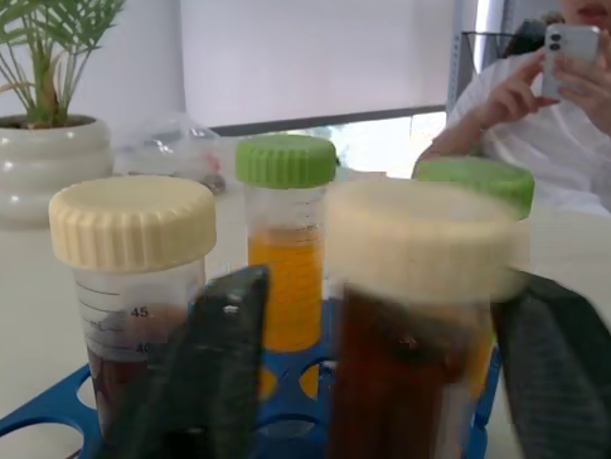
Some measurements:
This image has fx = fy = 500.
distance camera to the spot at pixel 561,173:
0.781 m.
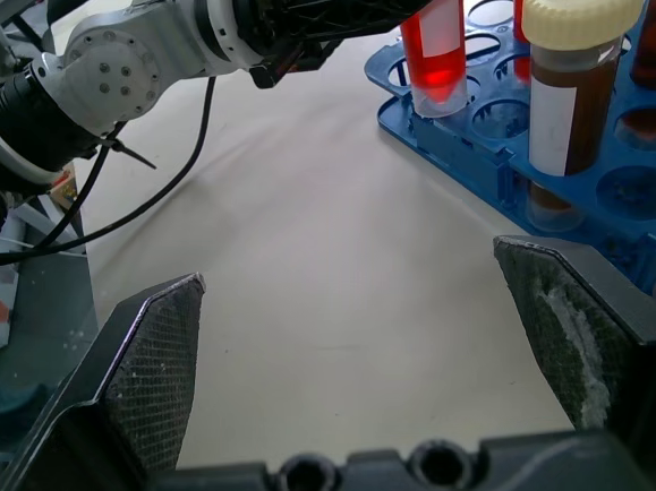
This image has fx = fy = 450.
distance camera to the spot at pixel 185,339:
0.088 m.
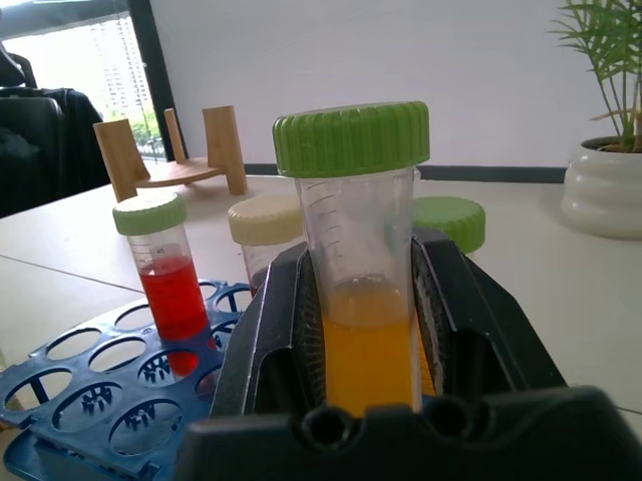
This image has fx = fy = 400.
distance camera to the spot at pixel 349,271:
0.090 m.
